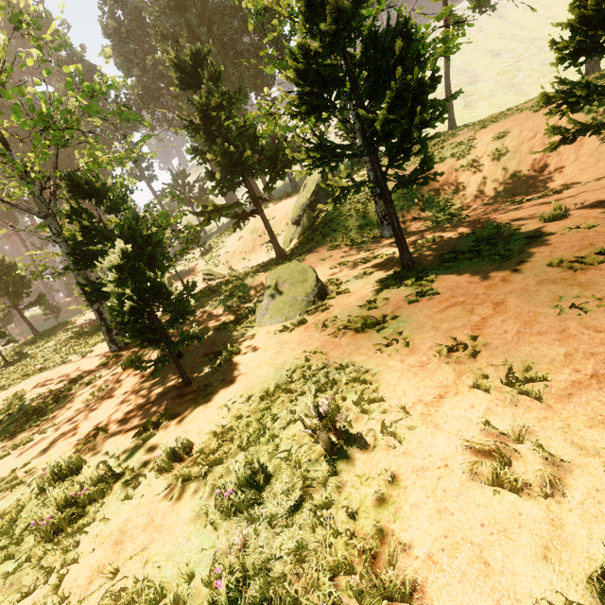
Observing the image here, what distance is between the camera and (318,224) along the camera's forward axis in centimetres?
2222

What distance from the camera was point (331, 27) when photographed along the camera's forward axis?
680 centimetres

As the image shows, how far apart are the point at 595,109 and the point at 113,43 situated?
49.1 meters

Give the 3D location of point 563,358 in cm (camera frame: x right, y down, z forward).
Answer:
(328, 71, 380)

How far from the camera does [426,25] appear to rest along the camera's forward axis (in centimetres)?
1231

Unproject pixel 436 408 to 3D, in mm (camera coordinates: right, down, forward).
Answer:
(1703, 1354, 3852)

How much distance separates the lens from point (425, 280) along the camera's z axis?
26.1ft

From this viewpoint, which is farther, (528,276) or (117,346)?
(117,346)

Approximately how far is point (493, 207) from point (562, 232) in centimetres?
660

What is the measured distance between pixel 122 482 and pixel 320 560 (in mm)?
3683

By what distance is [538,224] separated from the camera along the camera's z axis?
8.83m

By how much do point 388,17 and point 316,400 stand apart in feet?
28.2

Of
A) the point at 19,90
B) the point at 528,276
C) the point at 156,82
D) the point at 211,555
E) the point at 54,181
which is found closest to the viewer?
the point at 211,555

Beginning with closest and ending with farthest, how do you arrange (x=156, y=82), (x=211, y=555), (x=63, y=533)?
(x=211, y=555), (x=63, y=533), (x=156, y=82)

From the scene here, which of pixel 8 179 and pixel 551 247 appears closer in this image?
pixel 551 247

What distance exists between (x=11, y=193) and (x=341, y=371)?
1699 cm

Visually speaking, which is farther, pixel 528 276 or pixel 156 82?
pixel 156 82

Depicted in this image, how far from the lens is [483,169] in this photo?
1563 cm

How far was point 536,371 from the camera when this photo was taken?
12.1 ft

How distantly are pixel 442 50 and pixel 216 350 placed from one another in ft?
48.2

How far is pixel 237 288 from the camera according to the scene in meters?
13.8

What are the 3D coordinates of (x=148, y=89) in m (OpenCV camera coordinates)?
(-19.23, -26.69, 37.88)

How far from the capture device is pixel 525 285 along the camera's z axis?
231 inches
